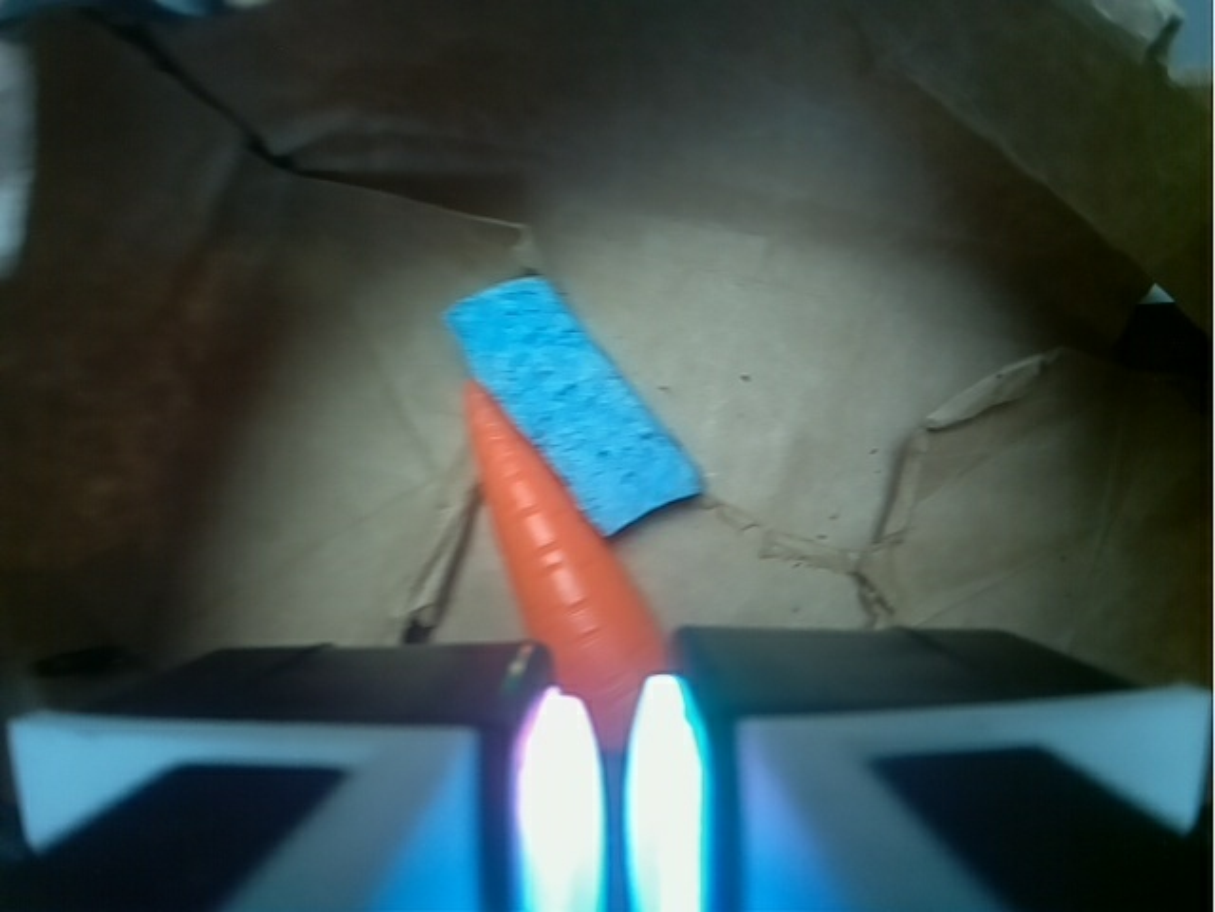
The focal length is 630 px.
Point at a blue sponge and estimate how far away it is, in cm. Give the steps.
Location: (528, 350)
Edge pixels: (528, 436), (613, 369)
Size in pixels = √((613 − 528)² + (436 − 369)²) = 108 px
True size ≈ 2.5 cm
Distance = focal length × true size / size in pixels = 630 × 2.5 / 108 = 14.6 cm
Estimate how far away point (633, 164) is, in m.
0.16
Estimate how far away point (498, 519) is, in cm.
15.2
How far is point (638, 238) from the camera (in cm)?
17.0
